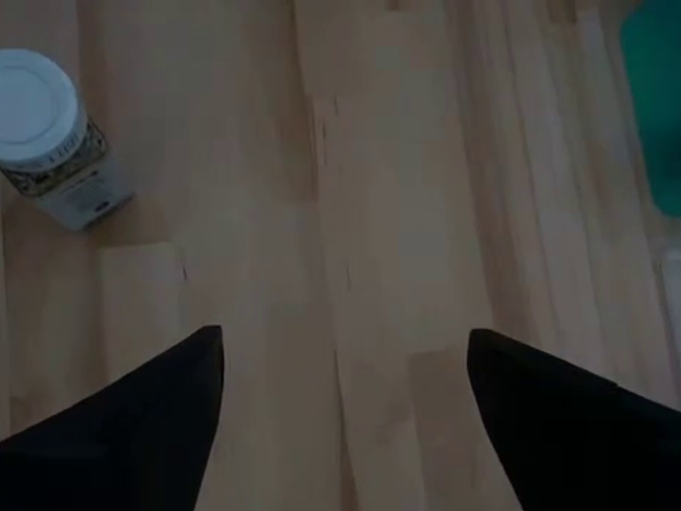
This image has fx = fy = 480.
need the TCP aimed at the white-topped jar, camera frame up or down? -> up
Given the gripper's current pointing direction, how far ahead of the fingertips is the white-topped jar, in centimeters? -> approx. 8.5 centimetres
How far does the white-topped jar sit to either side of the jaws, in centimeters? -> left 11.7 centimetres
